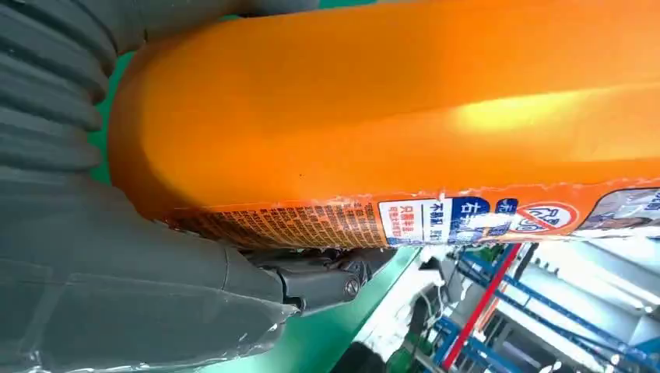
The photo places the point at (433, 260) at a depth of 907 mm.
